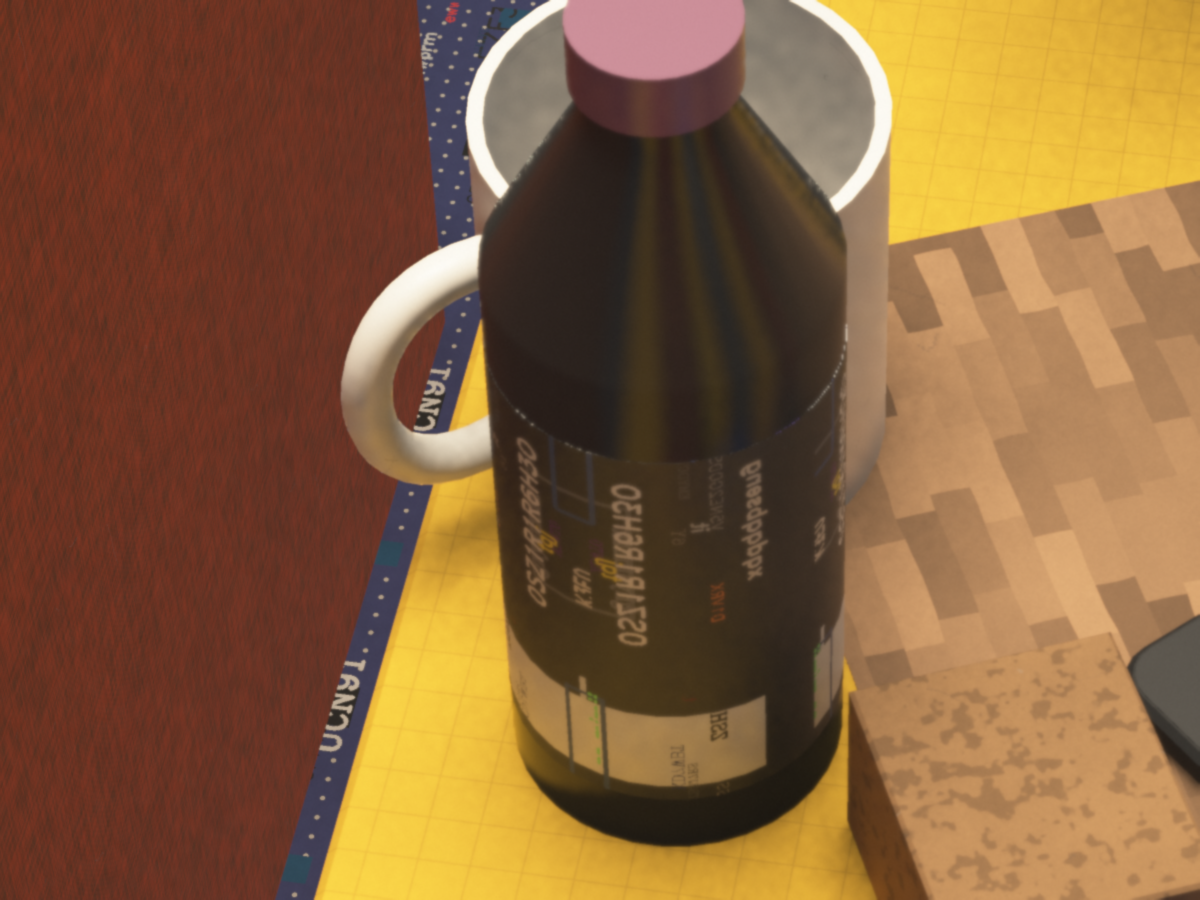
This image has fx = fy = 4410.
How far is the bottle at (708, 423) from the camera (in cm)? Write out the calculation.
Physical span: about 6.3 cm
Edge pixels: (489, 423), (845, 423)
Apparent span = 845 - 489 = 356 px
Depth = focal length * physical span / apparent span = 4410 * 6.3 / 356 = 78.0 cm
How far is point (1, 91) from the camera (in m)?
1.419
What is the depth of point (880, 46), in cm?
98.8
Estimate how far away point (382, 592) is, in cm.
208.9
